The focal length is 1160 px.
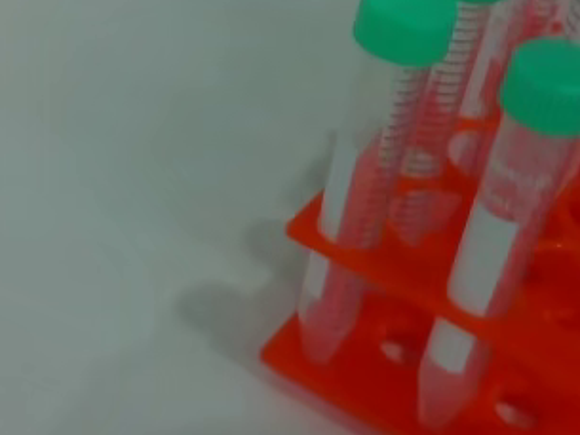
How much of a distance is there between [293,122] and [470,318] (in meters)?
0.153

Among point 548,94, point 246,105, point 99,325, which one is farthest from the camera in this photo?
point 246,105

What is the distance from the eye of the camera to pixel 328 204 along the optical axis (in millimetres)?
272

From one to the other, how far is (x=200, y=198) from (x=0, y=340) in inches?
3.28

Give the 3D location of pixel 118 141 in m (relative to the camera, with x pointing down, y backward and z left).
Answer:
(-0.024, -0.375, 0.055)

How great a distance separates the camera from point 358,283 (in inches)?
11.20

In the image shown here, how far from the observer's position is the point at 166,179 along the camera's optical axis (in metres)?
0.365

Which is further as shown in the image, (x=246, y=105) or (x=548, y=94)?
(x=246, y=105)

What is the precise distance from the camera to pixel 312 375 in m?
0.301

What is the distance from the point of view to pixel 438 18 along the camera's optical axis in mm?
240

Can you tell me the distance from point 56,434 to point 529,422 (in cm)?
12.2

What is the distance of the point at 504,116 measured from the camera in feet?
0.772

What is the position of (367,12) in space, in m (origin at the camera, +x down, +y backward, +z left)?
(-0.042, -0.239, -0.016)

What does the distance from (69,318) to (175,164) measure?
0.250ft

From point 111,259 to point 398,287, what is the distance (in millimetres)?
101

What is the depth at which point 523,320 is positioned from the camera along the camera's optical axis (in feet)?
0.871

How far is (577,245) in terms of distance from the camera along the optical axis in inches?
11.59

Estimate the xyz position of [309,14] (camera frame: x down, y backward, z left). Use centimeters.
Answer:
(-8.0, -45.6, -0.7)

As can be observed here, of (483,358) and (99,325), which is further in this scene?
(99,325)

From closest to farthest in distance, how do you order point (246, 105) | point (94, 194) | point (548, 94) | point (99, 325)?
point (548, 94), point (99, 325), point (94, 194), point (246, 105)

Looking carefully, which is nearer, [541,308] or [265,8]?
[541,308]

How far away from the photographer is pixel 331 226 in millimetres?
273

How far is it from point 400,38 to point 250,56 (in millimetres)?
193
